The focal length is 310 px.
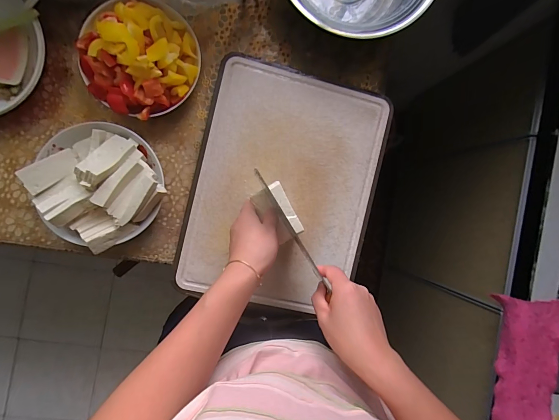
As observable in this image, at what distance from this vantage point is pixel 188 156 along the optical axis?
51.5cm

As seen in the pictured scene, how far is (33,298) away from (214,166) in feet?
3.687

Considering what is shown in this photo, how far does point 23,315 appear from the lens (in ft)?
3.766

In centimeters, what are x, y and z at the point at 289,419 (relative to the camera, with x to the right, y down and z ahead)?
(0.7, 16.1, 23.8)

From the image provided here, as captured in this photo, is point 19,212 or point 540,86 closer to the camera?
point 19,212

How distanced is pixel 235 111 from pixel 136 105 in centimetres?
14.6

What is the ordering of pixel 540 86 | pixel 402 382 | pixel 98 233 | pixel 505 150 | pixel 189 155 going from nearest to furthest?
1. pixel 402 382
2. pixel 98 233
3. pixel 189 155
4. pixel 540 86
5. pixel 505 150

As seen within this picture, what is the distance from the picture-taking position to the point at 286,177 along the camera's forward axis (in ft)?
1.684

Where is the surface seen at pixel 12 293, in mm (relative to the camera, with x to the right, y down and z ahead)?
(-985, 309, 1142)

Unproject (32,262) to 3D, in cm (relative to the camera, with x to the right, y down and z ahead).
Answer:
(-91.3, 19.5, 114.3)

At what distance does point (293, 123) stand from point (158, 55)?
22.0cm

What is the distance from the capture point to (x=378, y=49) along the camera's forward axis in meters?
0.551

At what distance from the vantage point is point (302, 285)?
1.724 ft

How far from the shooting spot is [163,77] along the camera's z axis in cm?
44.5

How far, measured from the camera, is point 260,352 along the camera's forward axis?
0.371 meters

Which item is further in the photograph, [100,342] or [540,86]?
[100,342]

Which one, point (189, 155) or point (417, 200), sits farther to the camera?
point (417, 200)

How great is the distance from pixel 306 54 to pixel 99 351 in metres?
1.269

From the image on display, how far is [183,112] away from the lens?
1.680 feet

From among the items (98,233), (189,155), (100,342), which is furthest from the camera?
(100,342)

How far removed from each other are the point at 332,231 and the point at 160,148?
318mm

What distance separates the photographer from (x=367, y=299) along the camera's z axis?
0.364m

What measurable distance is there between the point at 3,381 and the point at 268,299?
1.277m
